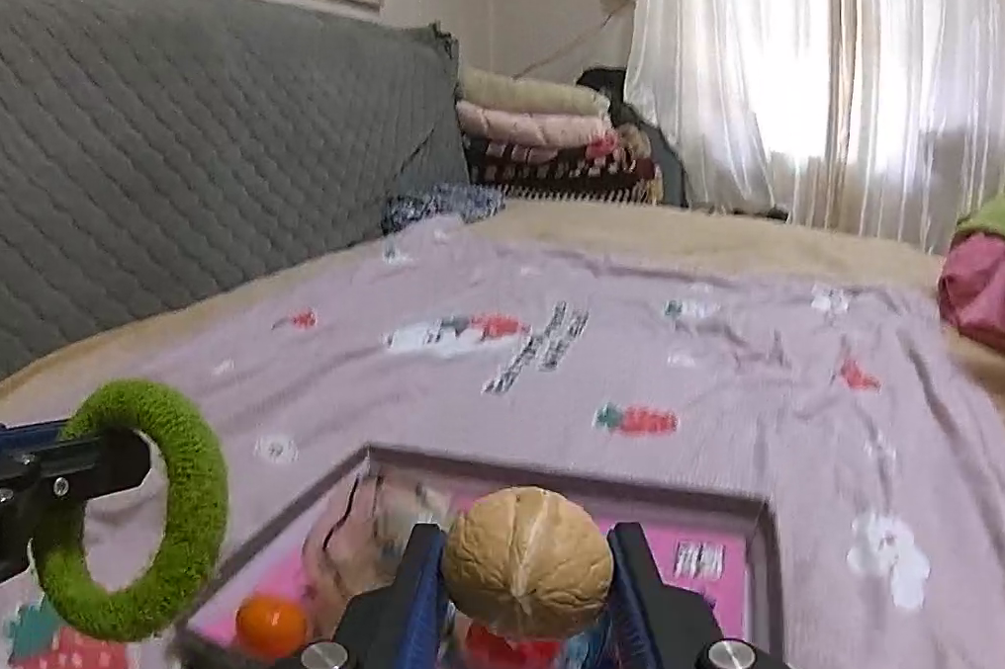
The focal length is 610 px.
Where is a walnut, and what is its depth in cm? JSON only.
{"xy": [530, 564], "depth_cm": 9.8}
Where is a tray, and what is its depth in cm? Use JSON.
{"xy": [764, 535], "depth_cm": 36.5}
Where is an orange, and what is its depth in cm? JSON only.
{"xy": [273, 626], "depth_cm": 27.4}
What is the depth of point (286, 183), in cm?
111.4
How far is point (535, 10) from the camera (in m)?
2.524
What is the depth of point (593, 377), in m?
0.626
